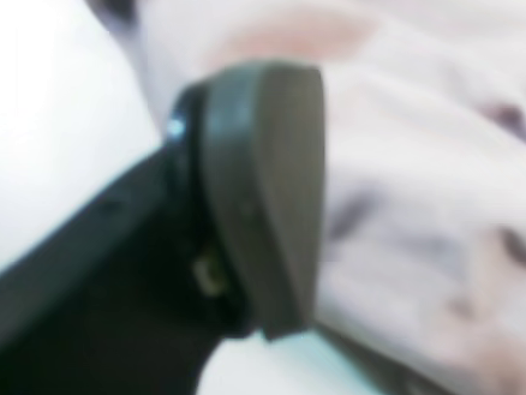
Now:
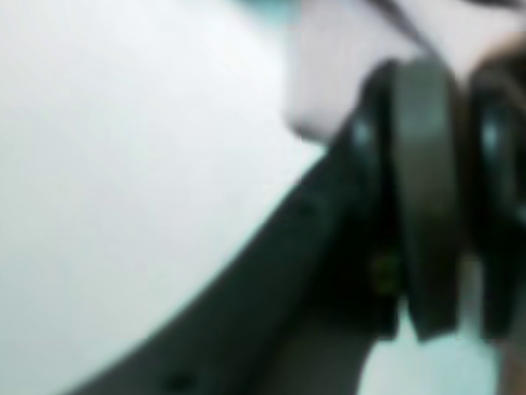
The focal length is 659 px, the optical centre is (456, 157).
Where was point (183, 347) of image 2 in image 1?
on the gripper
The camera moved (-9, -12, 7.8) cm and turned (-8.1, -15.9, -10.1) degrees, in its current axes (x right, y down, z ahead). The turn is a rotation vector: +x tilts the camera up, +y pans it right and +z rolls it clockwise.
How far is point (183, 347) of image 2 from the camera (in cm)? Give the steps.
In image 1: it moves with the camera, so can't triangulate
Depth by eye: about 6.1 cm
